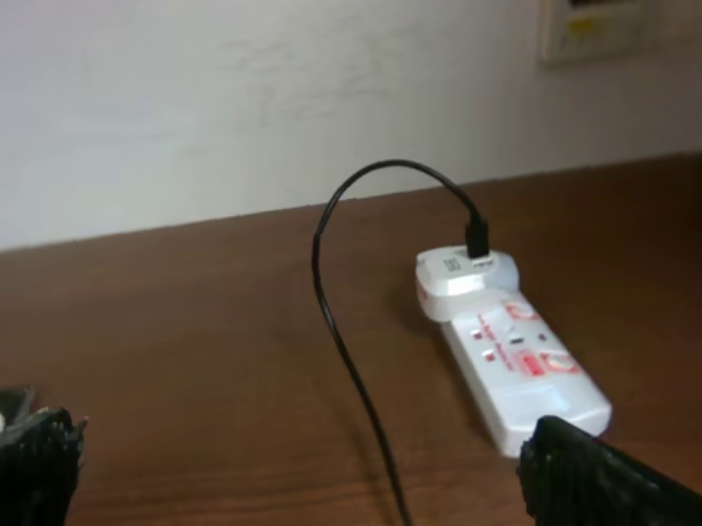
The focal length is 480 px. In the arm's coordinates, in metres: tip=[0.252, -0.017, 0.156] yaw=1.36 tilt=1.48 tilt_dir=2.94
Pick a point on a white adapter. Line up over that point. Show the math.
White adapter: at (530, 382)
Where the gripper would land: below the picture
Gap right in the picture: about 0.118 m
Gap up in the picture: about 0.149 m
Picture right, in the arm's axes = (cos(yaw), sin(yaw)) = (cos(1.36), sin(1.36)) = (0.209, 0.978)
Picture up, in the arm's axes = (-sin(yaw), cos(yaw)) = (-0.978, 0.209)
Move = gap right * picture right + gap up * picture up = 0.118 * (0.209, 0.978) + 0.149 * (-0.978, 0.209) = (-0.121, 0.147) m
Target = tip + move = (0.252, -0.017) + (-0.121, 0.147) = (0.131, 0.130) m
Length of the move = sqrt((-0.121)^2 + 0.147^2) = 0.190 m
Lined up before moving (within 0.02 m)? 0.190 >= 0.02, so no
